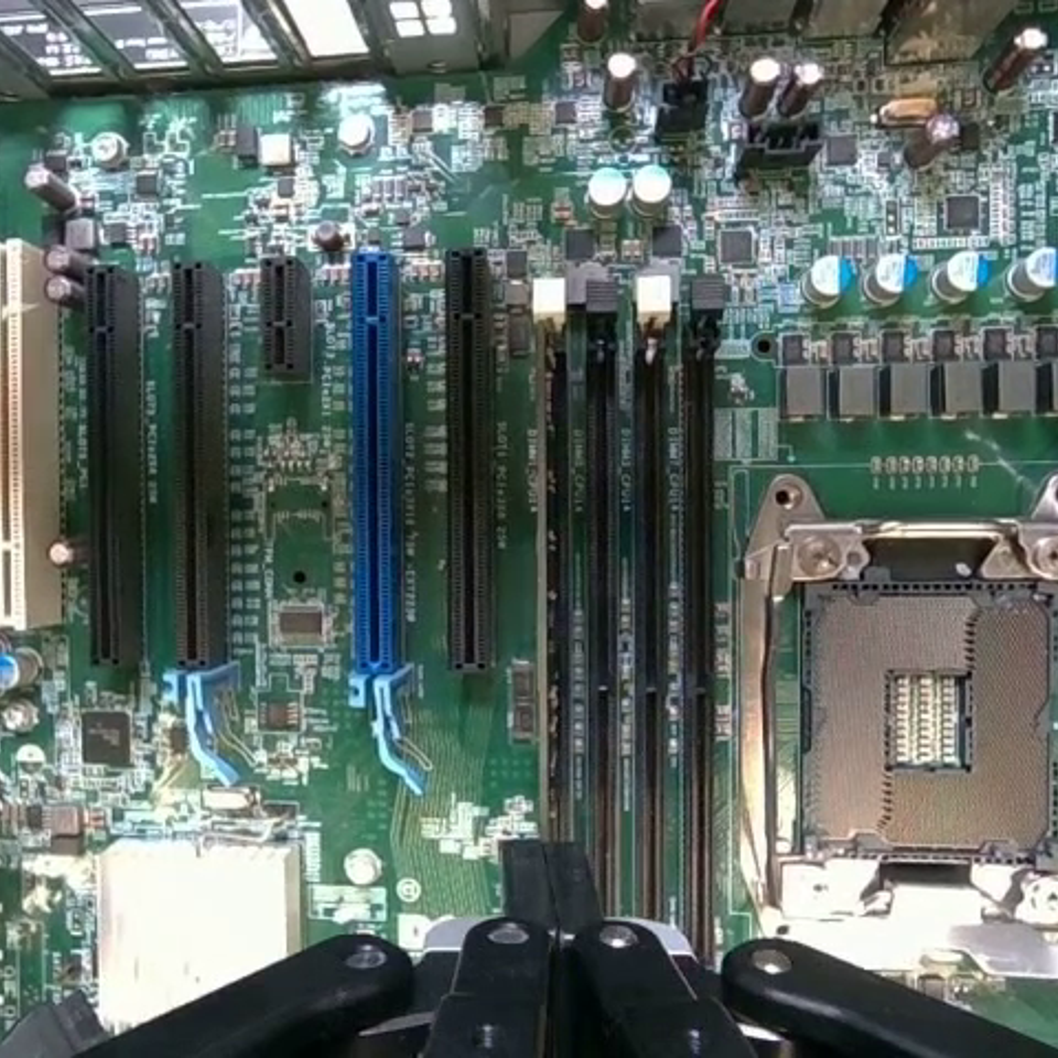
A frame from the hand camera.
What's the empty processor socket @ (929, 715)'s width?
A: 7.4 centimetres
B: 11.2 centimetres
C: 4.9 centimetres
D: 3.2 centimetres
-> C
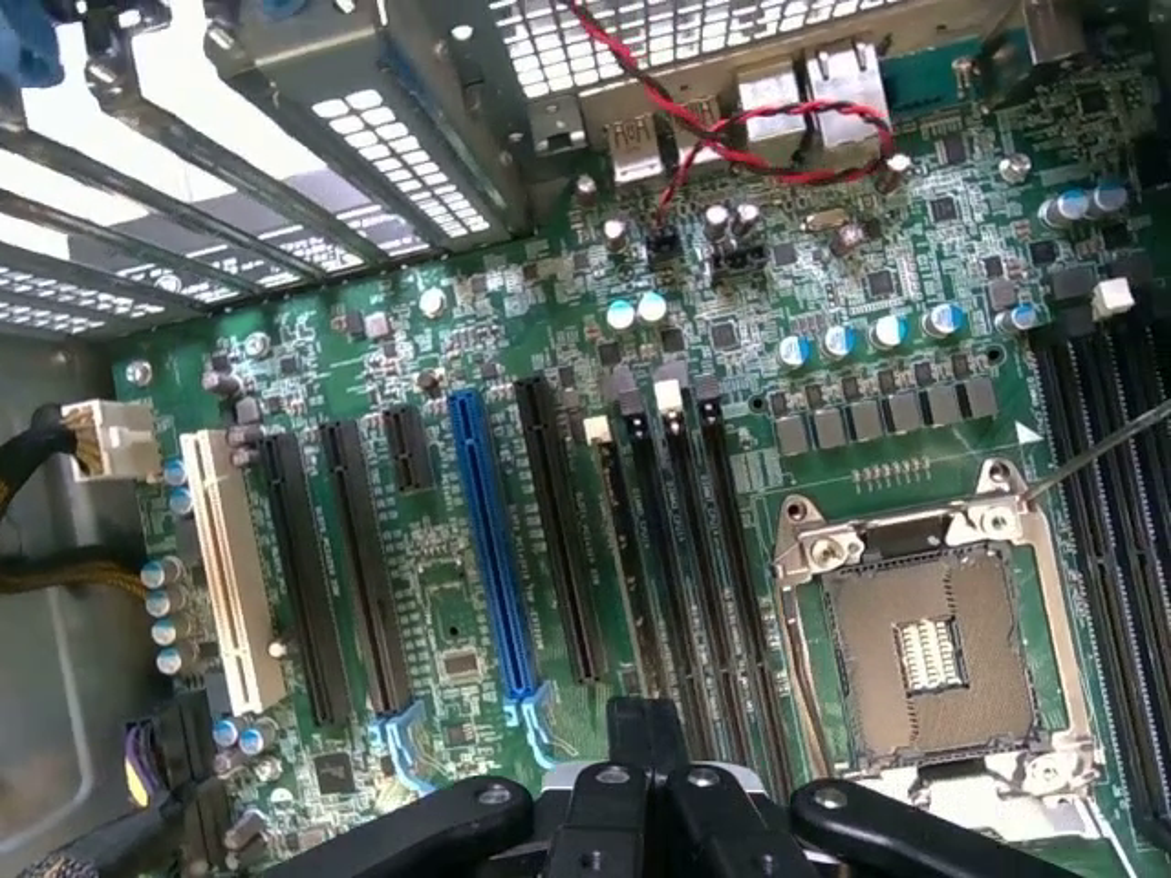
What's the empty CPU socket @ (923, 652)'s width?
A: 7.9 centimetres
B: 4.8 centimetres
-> B
